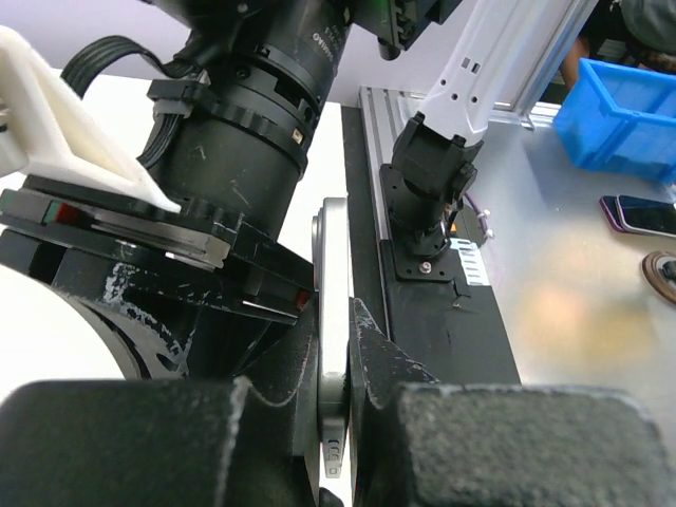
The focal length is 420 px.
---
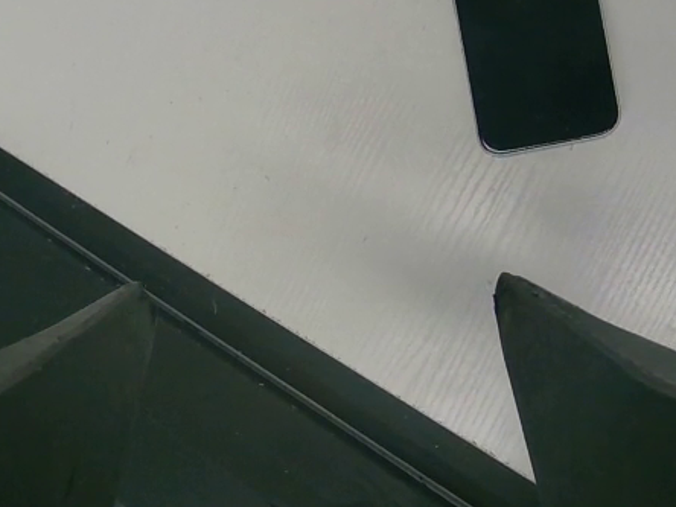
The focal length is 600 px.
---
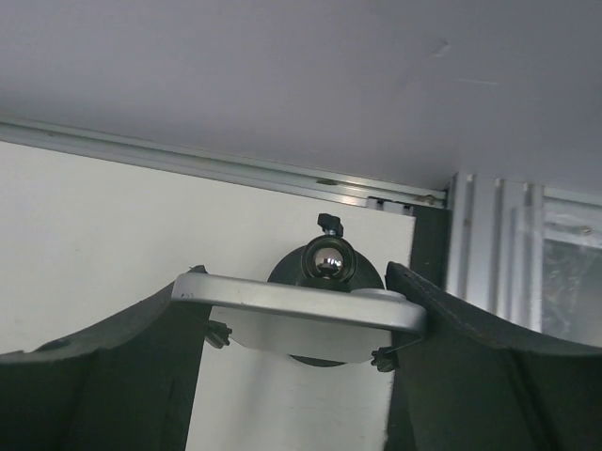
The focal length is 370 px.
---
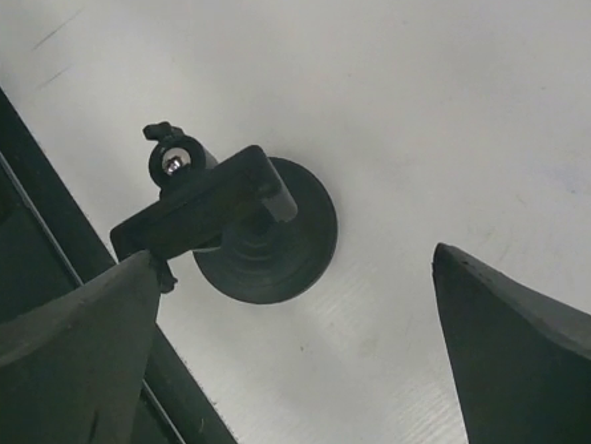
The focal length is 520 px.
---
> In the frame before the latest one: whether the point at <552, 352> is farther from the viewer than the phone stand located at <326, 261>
no
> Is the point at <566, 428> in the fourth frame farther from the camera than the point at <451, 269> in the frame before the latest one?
no
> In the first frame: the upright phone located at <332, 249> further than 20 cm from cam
no
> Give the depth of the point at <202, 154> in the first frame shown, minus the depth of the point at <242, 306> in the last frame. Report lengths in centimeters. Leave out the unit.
-26.4
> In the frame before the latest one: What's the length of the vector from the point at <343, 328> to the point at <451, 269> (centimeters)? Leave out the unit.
29.2
